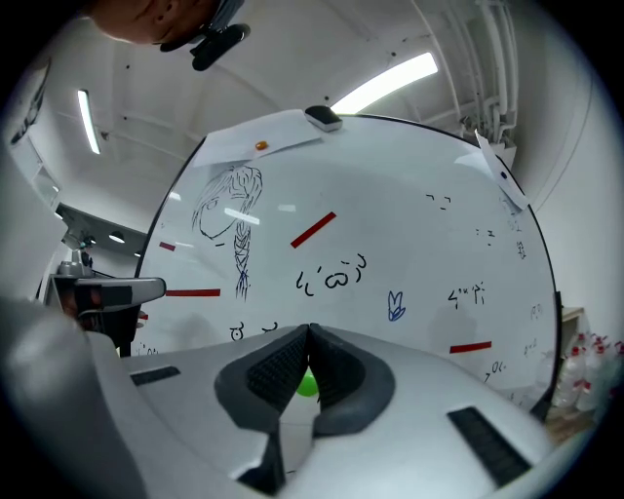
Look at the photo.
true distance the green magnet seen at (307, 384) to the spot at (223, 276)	18.2 cm
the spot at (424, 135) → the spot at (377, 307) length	49.1 cm
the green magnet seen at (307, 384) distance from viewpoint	13.8 cm
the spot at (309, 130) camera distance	30.8 cm
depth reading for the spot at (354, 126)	31.5 cm
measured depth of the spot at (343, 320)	16.4 cm
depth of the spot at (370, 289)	17.4 cm
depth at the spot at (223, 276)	19.6 cm
